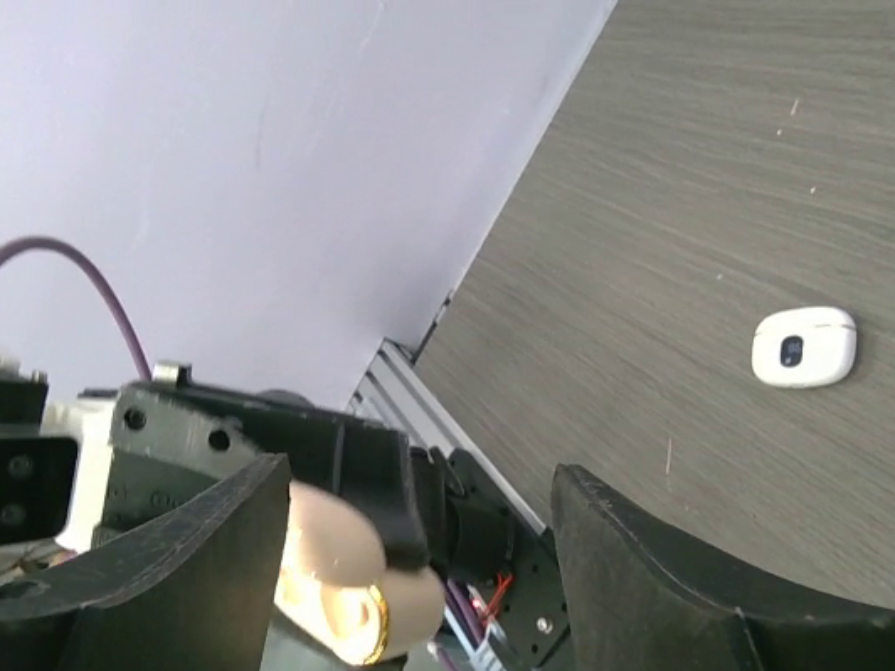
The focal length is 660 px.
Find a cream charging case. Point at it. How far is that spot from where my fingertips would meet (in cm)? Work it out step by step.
Where the fingertips would meet: at (417, 482), depth ≈ 14.9 cm
Cream charging case: at (803, 345), depth ≈ 35.9 cm
Ahead = object depth − fingertip depth = 35.9 − 14.9 = 21.0 cm
Right of the fingertips ≈ 20.8 cm
Down from the fingertips ≈ -4.9 cm
Distance = √(ahead² + right² + down²) = √(21.0² + 20.8² + (-4.9)²) = 30.0 cm
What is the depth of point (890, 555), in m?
0.32
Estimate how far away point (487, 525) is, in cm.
48.7
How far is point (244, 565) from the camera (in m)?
0.12
